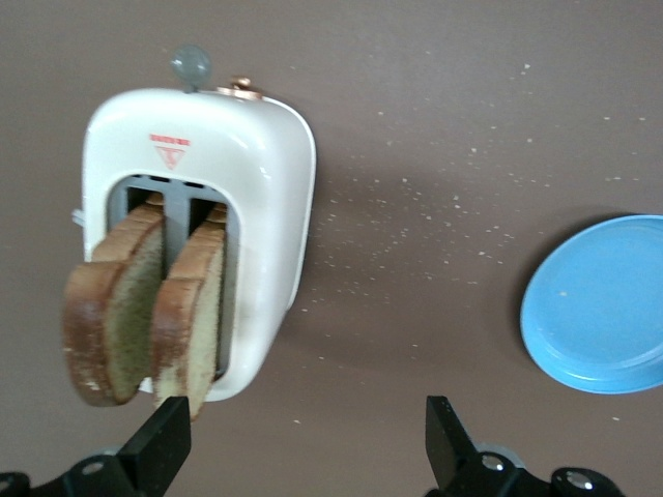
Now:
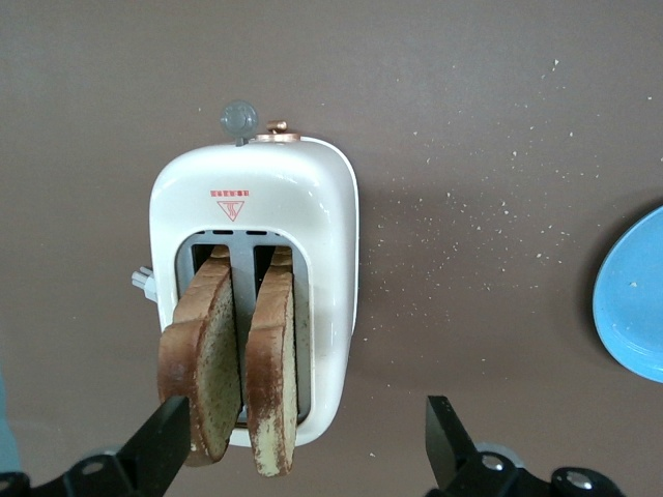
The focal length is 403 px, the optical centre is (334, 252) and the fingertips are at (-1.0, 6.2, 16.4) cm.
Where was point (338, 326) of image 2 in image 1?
[266, 291]
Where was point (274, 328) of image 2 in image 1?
[190, 281]
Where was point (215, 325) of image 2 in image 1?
[137, 271]
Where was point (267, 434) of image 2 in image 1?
[168, 382]
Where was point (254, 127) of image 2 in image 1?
[206, 77]
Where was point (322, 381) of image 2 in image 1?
[243, 342]
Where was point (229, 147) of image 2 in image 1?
[177, 93]
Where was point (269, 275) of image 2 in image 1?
[202, 230]
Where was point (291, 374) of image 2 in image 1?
[211, 329]
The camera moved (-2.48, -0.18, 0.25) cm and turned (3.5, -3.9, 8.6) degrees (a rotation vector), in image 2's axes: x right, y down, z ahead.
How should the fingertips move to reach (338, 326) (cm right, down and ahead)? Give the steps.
Match in image 1: (266, 291)
Lens distortion: small
Without the rotation = (266, 291) rotated by (-3.5, 3.9, -8.6) degrees = (302, 323)
Shift in x = 302 − 338 = -36 px
Pixels from centre = 302 − 334 = -32 px
Depth = (focal length × move right − pixels from centre × move ahead) / shift = (403 × (-2.48) − (-32) × 0.25) / (-36) = (-999.44 − (-8)) / (-36) = -991.44 / (-36) = 27.5 cm
Right of the camera = (x − centre x) × depth / focal length = (338 − 334) × 27.5 / 403 = 0.3 cm
Down from the camera = (y − centre y) × depth / focal length = (326 − 252) × 27.5 / 403 = 5.0 cm
Offset = (right, down, depth) − fingertips = (0.3, 5.0, 27.5) − (-1.0, 6.2, 16.4) = (1.3, -1.2, 11.1) cm
Is that point where the fingertips would close? no
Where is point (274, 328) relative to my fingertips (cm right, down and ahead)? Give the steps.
Match in image 1: (190, 281)
Lens distortion: small
Without the rotation = (190, 281) rotated by (-3.5, 3.9, -8.6) degrees = (227, 324)
Shift in x = 227 − 274 = -47 px
Pixels from centre = 227 − 334 = -107 px
Depth = (focal length × move right − pixels from centre × move ahead) / shift = (403 × (-2.48) − (-107) × 0.25) / (-47) = (-999.44 − (-26.75)) / (-47) = -972.69 / (-47) = 20.7 cm
Right of the camera = (x − centre x) × depth / focal length = (274 − 334) × 20.7 / 403 = -3.1 cm
Down from the camera = (y − centre y) × depth / focal length = (328 − 252) × 20.7 / 403 = 3.9 cm
Offset = (right, down, depth) − fingertips = (-3.1, 3.9, 20.7) − (-1.0, 6.2, 16.4) = (-2.1, -2.3, 4.3) cm
Is that point where the fingertips would close? no
